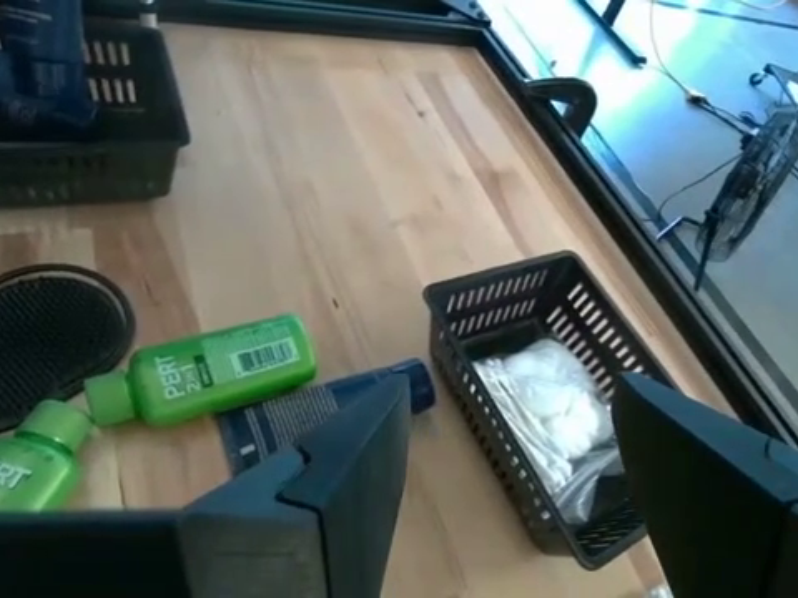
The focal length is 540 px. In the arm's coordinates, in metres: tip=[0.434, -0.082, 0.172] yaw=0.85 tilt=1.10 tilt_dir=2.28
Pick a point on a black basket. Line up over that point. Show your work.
Black basket: pixel (531, 299)
Going straight down, the gripper lands at: (384, 595)
Offset right in the image ≈ 0.071 m
Offset up in the image ≈ 0.169 m
Image right, in the arm's axes = (cos(yaw), sin(yaw)) = (cos(0.85), sin(0.85)) = (0.660, 0.751)
Image up, in the arm's axes = (-sin(yaw), cos(yaw)) = (-0.751, 0.660)
Move = offset right · image right + offset up · image up = 0.071 · (0.660, 0.751) + 0.169 · (-0.751, 0.660) = (-0.080, 0.165) m
Target = tip + move = (0.434, -0.082) + (-0.080, 0.165) = (0.354, 0.083) m
Distance to move = √((-0.080)² + 0.165²) = 0.183 m
Lined up before the move (within 0.02 m)? 0.183 ≥ 0.02, so no
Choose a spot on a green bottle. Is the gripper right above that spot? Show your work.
Green bottle: pixel (201, 374)
Going straight down, the gripper lands at: (384, 595)
Offset right in the image ≈ -0.098 m
Offset up in the image ≈ 0.078 m
Image right, in the arm's axes = (cos(yaw), sin(yaw)) = (cos(0.85), sin(0.85)) = (0.660, 0.751)
Image up, in the arm's axes = (-sin(yaw), cos(yaw)) = (-0.751, 0.660)
Move = offset right · image right + offset up · image up = -0.098 · (0.660, 0.751) + 0.078 · (-0.751, 0.660) = (-0.123, -0.022) m
Target = tip + move = (0.434, -0.082) + (-0.123, -0.022) = (0.311, -0.104) m
Distance to move = √((-0.123)² + (-0.022)²) = 0.125 m
Lined up (within 0.02 m)? 0.125 ≥ 0.02, so no
